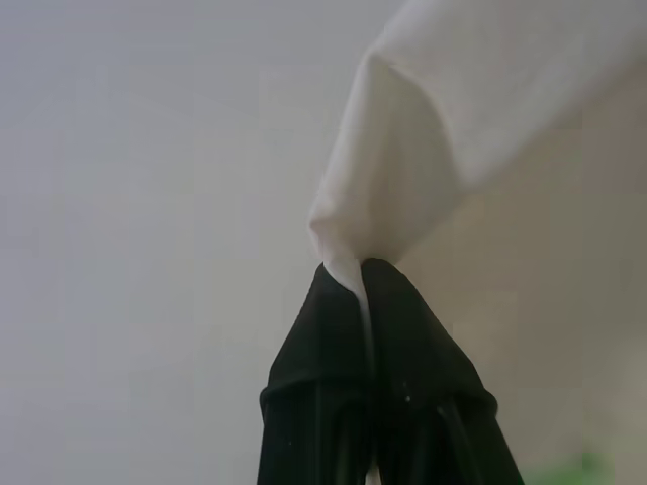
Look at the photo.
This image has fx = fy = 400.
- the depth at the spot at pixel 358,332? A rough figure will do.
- about 66 millimetres
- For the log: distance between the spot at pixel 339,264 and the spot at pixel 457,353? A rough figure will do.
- about 27 millimetres
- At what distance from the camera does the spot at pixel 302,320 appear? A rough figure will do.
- about 68 millimetres
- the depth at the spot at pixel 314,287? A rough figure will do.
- about 74 millimetres
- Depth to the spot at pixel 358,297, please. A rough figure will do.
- about 72 millimetres
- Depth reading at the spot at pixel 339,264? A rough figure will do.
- about 78 millimetres
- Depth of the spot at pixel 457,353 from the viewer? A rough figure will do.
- about 66 millimetres
